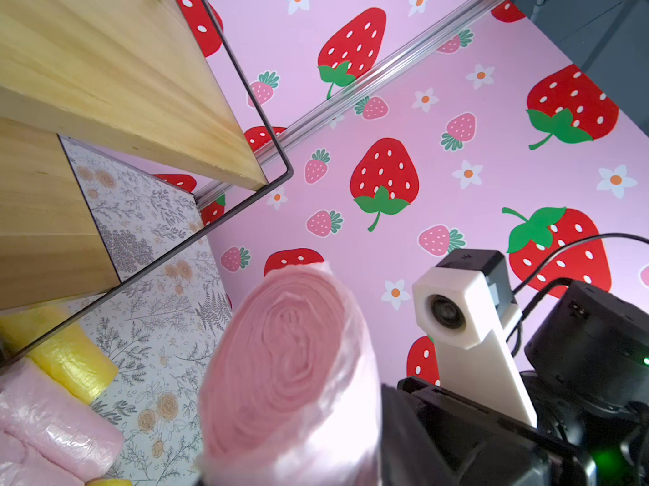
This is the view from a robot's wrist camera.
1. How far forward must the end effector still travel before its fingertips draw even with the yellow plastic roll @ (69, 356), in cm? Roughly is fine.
19 centimeters.
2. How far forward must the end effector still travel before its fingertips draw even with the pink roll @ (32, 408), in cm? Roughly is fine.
14 centimeters.
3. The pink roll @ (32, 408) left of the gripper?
Yes.
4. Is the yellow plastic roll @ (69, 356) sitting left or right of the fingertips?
Left.
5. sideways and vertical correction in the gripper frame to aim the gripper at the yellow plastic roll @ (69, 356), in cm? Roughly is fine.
30 centimeters left and 20 centimeters down.
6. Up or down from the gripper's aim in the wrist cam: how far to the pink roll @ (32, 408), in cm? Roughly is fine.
22 centimeters down.
